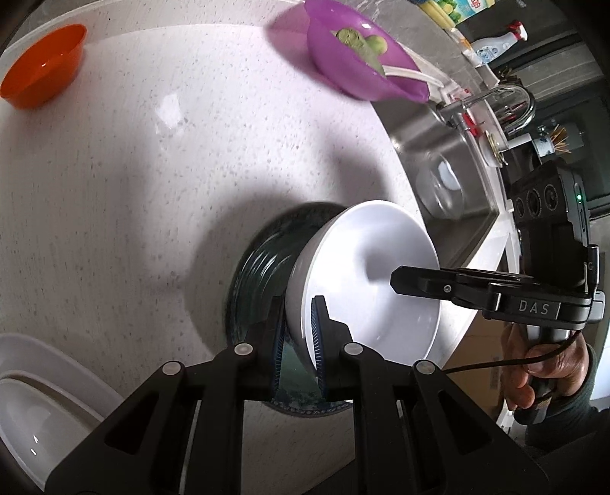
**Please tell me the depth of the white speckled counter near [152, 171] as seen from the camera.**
about 148 millimetres

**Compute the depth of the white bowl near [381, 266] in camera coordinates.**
about 152 millimetres

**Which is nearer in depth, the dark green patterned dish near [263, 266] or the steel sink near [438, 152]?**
the dark green patterned dish

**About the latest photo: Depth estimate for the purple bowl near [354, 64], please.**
about 197 millimetres

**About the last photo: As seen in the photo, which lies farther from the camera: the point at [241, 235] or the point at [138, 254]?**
the point at [241, 235]

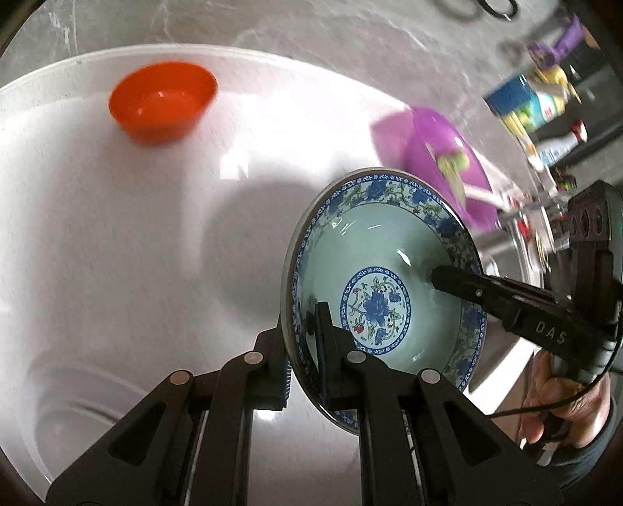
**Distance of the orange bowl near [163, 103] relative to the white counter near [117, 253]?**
about 188 millimetres

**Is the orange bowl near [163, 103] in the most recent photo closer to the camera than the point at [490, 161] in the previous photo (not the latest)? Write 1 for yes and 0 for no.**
1

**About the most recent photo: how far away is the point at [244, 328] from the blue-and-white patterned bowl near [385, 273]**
about 121 millimetres

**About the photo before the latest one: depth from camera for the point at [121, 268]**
about 128 millimetres

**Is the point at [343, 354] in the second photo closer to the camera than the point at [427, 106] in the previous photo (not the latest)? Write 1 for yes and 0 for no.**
1

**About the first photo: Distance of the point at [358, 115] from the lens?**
about 270 millimetres

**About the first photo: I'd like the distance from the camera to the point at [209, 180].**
about 170 millimetres

